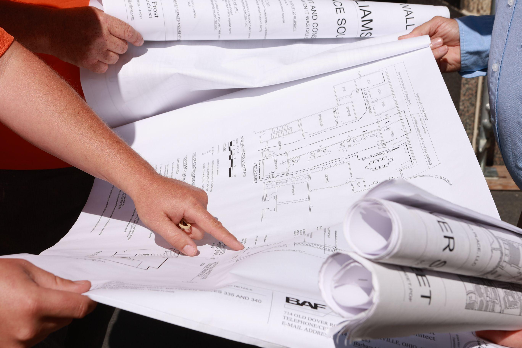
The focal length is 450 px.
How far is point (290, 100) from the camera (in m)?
0.759
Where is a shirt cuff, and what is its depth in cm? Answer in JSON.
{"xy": [474, 44], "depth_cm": 77.4}
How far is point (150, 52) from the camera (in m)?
0.765
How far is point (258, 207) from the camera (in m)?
0.657
